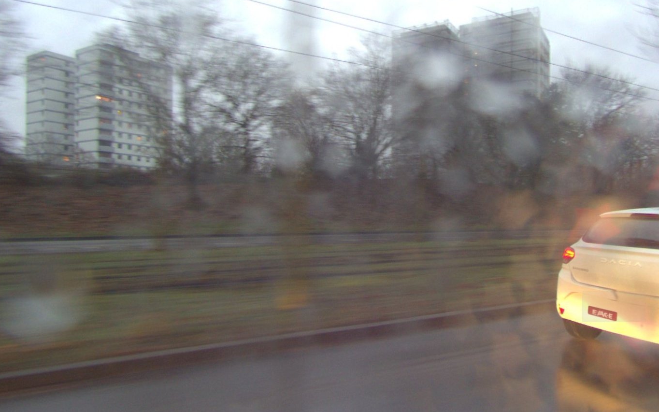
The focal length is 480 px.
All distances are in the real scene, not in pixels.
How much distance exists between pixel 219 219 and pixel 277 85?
20.5 meters

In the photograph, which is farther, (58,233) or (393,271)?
(58,233)

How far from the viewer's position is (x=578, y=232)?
167 inches

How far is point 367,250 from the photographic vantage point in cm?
1308

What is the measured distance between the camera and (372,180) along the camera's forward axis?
32.6 metres

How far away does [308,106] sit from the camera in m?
5.94

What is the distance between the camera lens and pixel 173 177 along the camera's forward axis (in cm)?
3036

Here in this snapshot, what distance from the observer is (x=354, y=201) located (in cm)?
3275

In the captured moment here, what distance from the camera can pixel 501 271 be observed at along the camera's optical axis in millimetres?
8792

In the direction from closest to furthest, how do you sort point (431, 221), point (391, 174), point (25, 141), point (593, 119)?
point (593, 119) → point (25, 141) → point (431, 221) → point (391, 174)

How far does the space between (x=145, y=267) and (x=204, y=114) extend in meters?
21.8

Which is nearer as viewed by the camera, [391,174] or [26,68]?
[26,68]

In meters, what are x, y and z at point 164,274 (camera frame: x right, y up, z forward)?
(-2.83, -1.13, 8.32)

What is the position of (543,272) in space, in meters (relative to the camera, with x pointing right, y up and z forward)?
(2.07, -0.62, 4.52)

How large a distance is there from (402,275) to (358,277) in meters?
0.89

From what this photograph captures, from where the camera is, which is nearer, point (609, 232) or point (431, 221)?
point (609, 232)

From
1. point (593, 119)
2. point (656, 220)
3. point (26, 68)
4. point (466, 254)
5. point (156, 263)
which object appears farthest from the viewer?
point (593, 119)

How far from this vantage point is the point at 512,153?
38.8 metres

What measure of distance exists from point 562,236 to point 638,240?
0.63 meters

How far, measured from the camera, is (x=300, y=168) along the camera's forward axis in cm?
601

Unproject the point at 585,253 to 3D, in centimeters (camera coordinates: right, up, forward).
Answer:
(229, -41, 414)

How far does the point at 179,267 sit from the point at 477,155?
33757 mm

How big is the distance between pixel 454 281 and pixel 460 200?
31.5 m
